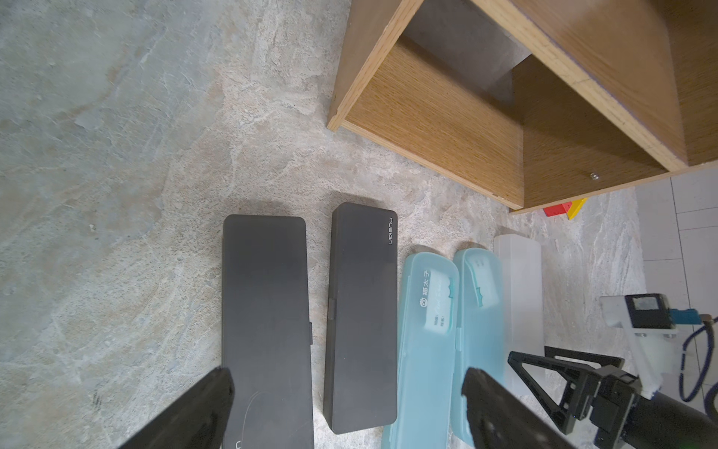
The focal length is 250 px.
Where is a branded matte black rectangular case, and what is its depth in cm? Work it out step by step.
Location: (360, 368)
Edges: (327, 317), (397, 318)
Apparent span = √((397 − 327)² + (318 − 317)²) = 70 px
Actual span ≈ 7.1 cm
Distance from the camera = focal length × actual span / apparent span = 250 × 7.1 / 70 = 25.4 cm
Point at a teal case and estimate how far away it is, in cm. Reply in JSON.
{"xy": [479, 311], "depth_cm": 31.1}
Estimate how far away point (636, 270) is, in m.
0.541
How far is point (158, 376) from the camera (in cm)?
18.8
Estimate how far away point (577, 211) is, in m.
0.448
